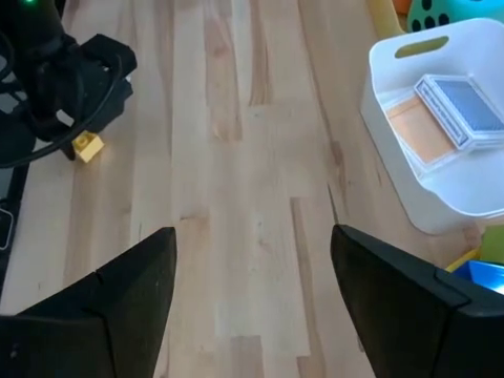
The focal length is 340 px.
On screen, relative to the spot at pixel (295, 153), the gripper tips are lower.
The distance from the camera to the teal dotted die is 15 inches.
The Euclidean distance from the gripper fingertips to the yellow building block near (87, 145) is 14 inches.
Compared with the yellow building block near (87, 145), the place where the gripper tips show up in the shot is lower.
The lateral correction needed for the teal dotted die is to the right.
